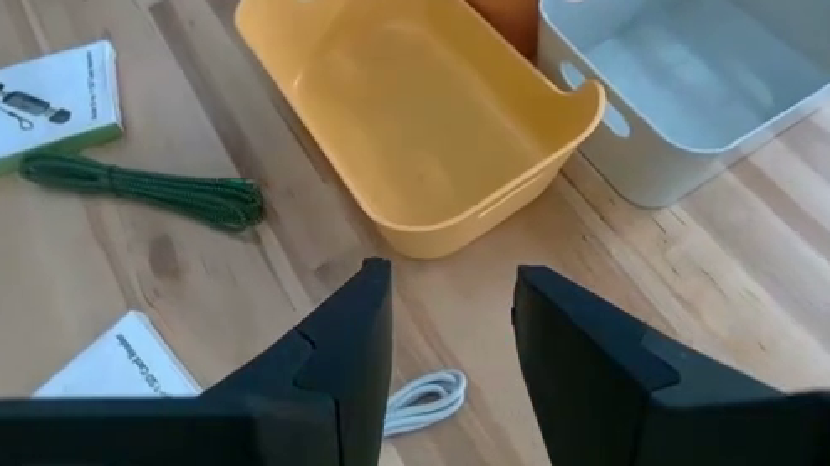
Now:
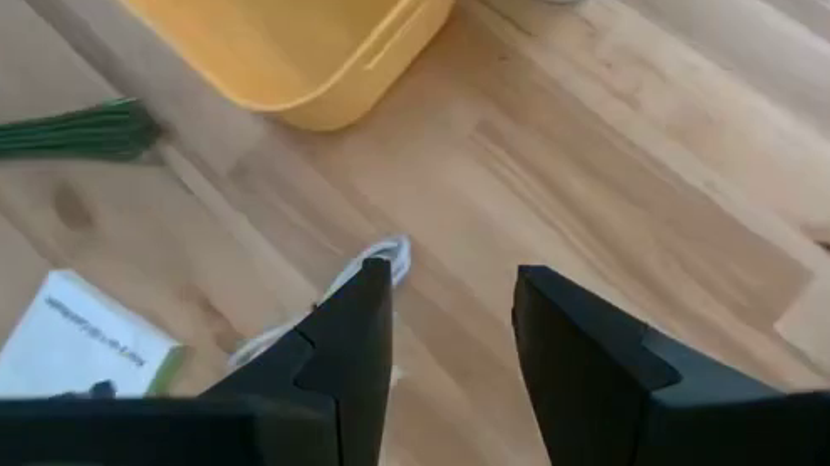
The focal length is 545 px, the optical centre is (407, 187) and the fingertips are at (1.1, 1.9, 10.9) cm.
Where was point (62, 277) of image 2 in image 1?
[137, 319]
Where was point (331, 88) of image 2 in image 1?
[451, 225]
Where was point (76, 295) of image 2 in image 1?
[145, 340]
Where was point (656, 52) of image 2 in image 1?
[719, 272]
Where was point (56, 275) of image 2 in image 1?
[132, 315]
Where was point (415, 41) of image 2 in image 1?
[515, 203]
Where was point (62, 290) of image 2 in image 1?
[134, 331]
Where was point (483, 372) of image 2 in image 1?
out of view
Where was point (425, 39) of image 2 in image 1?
[521, 204]
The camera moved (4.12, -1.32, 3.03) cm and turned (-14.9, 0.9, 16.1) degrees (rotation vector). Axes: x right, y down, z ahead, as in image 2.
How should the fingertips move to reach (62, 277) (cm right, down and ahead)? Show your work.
In image 1: (137, 319)
Lens distortion: small
Without the rotation = (137, 319) rotated by (14.9, -0.9, -16.1) degrees = (165, 245)
Parallax in x = 165 - 62 = 103 px
Pixels from centre = 165 - 407 = -242 px
Depth = (focal length × move right - pixels from centre × move ahead) / parallax = (545 × 4.12 - (-242) × 3.03) / 103 = (2245.4 - (-733.26)) / 103 = 2978.66 / 103 = 28.9 cm
Right of the camera ≈ -18.5 cm
Down from the camera ≈ 4.8 cm
Offset = (right, down, depth) - fingertips = (-18.5, 4.8, 28.9) - (1.1, 1.9, 10.9) = (-19.6, 2.9, 18.0) cm
Between the fingers? no
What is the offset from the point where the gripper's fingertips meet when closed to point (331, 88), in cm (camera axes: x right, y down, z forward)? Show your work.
In image 1: (451, 225)
Lens distortion: small
Without the rotation = (451, 225) rotated by (14.9, -0.9, -16.1) degrees = (432, 71)
Parallax in x = 432 - 331 = 101 px
Pixels from centre = 432 - 407 = 25 px
Depth = (focal length × move right - pixels from centre × move ahead) / parallax = (545 × 4.12 - 25 × 3.03) / 101 = (2245.4 - 75.75) / 101 = 2169.65 / 101 = 21.5 cm
Right of the camera = (x - centre x) × depth / focal length = (331 - 407) × 21.5 / 545 = -3.0 cm
Down from the camera = (y - centre y) × depth / focal length = (88 - 187) × 21.5 / 545 = -3.9 cm
Offset = (right, down, depth) - fingertips = (-3.0, -3.9, 21.5) - (1.1, 1.9, 10.9) = (-4.1, -5.8, 10.6) cm
Between the fingers? no
